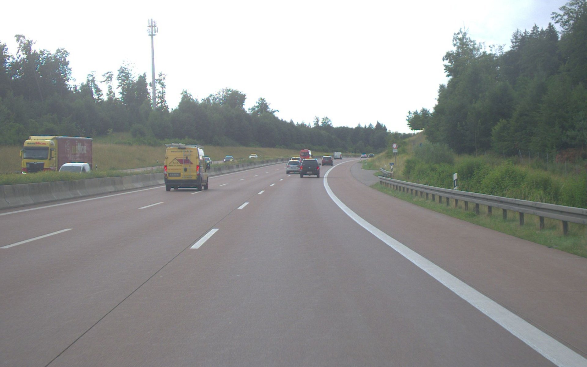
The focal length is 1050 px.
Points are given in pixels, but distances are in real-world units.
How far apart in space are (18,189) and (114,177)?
1845 centimetres

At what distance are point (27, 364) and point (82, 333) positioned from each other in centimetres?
148

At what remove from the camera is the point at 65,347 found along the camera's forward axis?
8802 mm

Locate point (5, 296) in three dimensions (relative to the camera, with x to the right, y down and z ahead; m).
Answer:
(-3.31, 1.34, 12.11)

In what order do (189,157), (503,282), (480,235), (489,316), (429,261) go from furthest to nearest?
1. (189,157)
2. (480,235)
3. (429,261)
4. (503,282)
5. (489,316)

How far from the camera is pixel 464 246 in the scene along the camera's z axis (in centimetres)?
2013

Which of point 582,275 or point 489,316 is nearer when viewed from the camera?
point 489,316

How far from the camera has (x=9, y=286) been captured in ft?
43.1

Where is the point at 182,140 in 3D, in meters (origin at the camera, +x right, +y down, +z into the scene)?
(-5.94, -2.13, 57.03)

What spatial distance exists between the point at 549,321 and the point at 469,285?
3.17 m

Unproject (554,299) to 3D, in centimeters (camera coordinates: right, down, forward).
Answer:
(305, 138, 1215)

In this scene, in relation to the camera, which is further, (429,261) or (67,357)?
(429,261)

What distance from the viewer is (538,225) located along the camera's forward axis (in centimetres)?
2496

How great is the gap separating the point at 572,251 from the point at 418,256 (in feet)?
10.3

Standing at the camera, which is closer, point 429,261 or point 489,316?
point 489,316

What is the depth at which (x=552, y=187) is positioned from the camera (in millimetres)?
38946

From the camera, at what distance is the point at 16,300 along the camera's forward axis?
11730 millimetres

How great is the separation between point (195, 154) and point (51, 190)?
50.5 feet

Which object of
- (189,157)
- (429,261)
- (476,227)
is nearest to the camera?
(429,261)

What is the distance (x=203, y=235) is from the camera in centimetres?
2267

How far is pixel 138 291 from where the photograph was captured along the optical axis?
12705mm

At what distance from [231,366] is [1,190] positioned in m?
29.0

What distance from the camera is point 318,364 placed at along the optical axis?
803 cm
